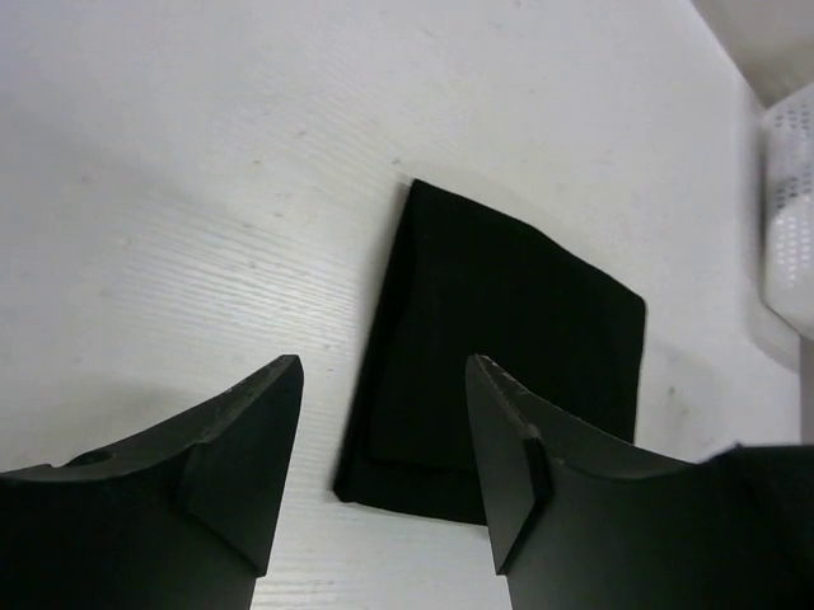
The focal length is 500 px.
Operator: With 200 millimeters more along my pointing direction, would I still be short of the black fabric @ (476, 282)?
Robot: nope
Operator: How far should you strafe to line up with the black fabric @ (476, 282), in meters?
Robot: right by 0.049
